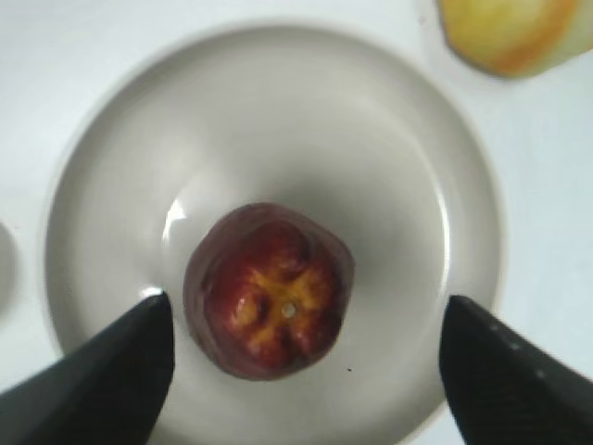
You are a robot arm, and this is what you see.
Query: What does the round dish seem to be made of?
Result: It seems to be made of glazed ceramic or smooth plastic.
Query: What's the depth to the plate @ (399, 166)? No need to be exact.
Result: approximately 273 millimetres
Query: distance camera point (559, 112)
No need to be exact.
Result: approximately 285 millimetres
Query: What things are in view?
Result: A round dish, a dark red fruit-like object, part of a yellow object, dark gripper fingers, and a pale round edge at the left.
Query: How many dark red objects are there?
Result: There is one dark red object.
